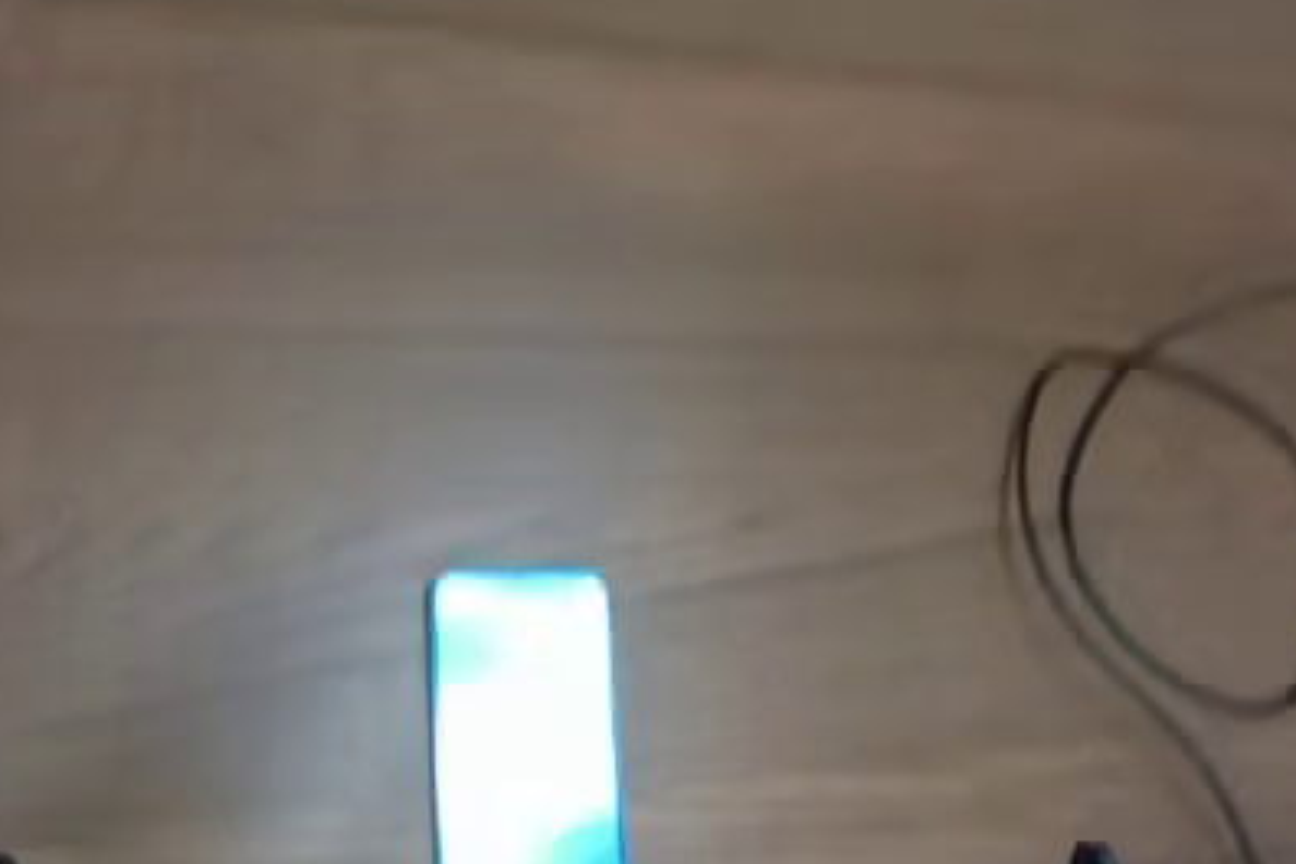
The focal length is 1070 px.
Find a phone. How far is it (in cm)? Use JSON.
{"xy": [525, 774], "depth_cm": 43.3}
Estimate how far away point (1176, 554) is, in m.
0.55
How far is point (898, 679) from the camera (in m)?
0.49
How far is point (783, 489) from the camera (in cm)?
50.6
